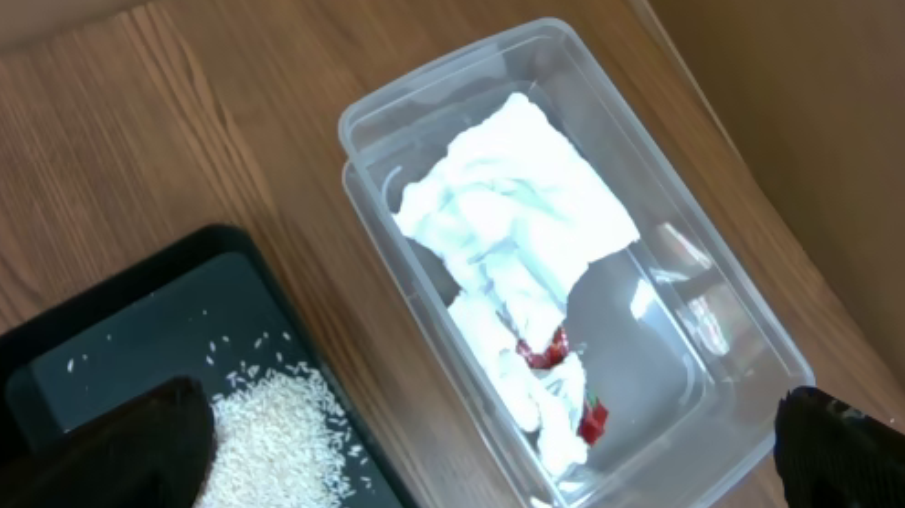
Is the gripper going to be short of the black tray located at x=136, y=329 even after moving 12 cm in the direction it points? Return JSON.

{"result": true}

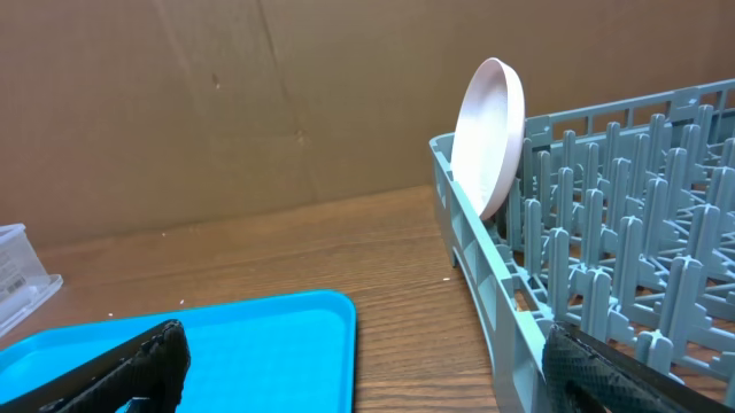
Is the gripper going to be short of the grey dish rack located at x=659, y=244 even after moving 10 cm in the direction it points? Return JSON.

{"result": true}

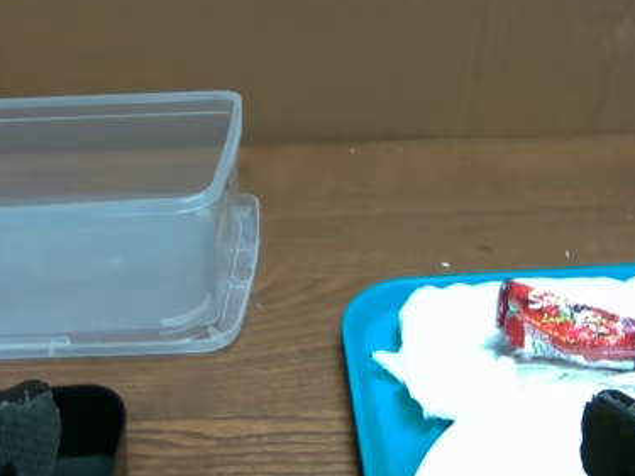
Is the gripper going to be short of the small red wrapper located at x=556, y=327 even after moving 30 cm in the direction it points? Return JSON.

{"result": false}

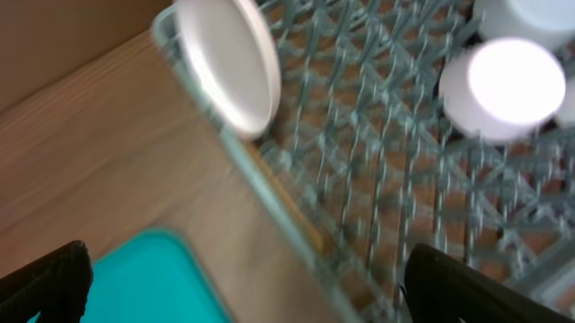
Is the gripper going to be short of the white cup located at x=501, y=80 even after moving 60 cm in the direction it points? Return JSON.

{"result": false}

